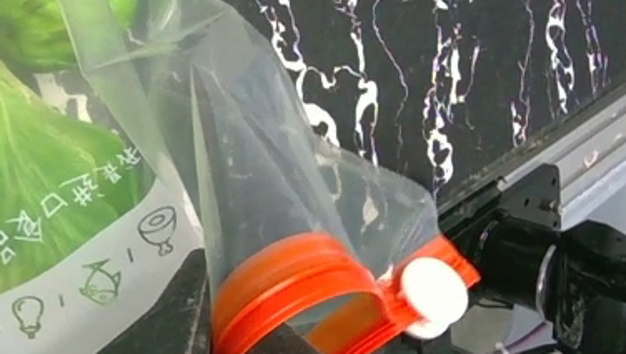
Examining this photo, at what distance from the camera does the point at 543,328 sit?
588 mm

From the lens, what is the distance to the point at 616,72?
67.5 cm

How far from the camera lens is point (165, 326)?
96 mm

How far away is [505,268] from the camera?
0.529 m

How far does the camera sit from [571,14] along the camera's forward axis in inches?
23.57

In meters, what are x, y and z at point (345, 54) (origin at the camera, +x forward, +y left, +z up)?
(0.431, -0.018, 0.073)

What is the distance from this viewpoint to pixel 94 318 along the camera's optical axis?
5.40 inches

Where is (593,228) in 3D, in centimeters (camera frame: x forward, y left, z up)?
(50.3, -18.4, -3.4)

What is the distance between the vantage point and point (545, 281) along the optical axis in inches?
19.80

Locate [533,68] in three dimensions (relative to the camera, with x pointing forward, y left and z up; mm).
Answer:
(576, -167, 84)

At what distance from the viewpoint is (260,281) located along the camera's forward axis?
112mm

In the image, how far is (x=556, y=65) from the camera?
1.965 feet

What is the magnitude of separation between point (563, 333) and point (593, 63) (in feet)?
0.856

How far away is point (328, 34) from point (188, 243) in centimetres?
29.9

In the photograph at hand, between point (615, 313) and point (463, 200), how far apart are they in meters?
0.131
